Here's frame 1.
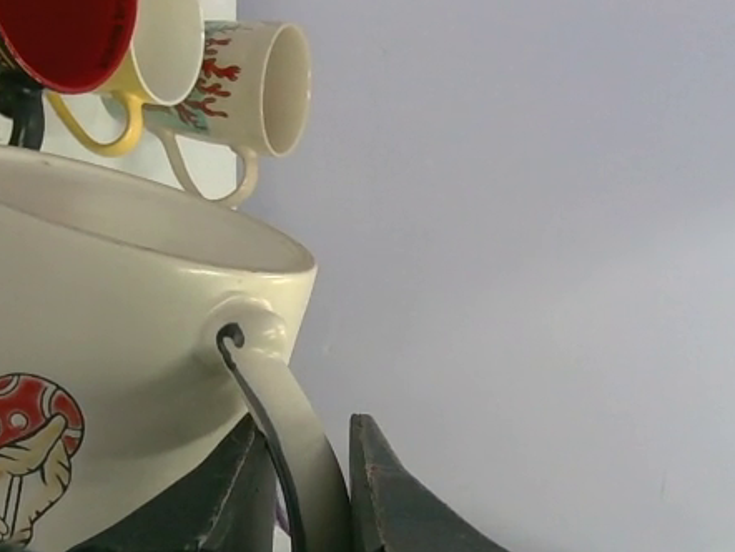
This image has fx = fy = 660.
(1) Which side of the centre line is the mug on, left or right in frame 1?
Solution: left
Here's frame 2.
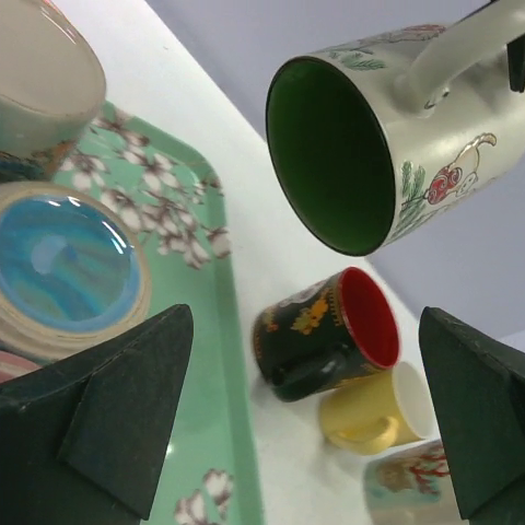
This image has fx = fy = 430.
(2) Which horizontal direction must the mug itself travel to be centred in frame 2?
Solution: left
